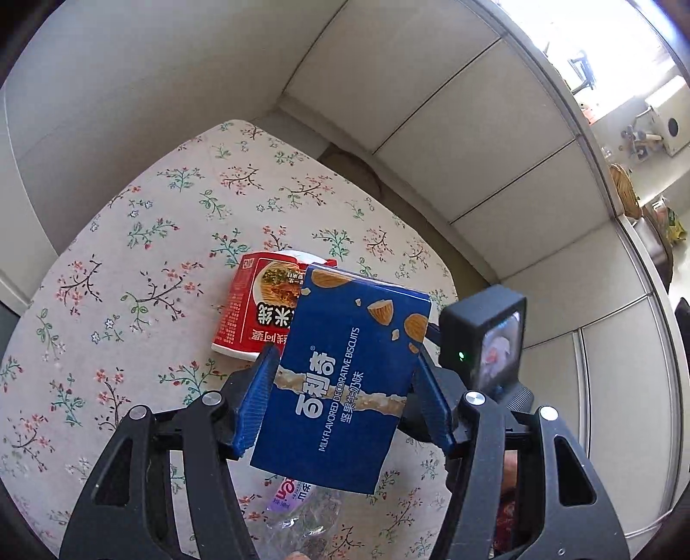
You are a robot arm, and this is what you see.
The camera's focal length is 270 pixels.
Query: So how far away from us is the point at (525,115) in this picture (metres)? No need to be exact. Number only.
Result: 0.54
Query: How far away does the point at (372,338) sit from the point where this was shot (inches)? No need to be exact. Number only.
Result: 4
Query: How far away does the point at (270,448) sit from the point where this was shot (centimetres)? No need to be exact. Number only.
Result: 9
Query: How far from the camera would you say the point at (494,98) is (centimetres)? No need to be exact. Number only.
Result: 55
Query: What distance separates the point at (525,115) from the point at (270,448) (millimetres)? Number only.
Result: 929
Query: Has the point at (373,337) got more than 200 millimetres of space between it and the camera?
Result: No
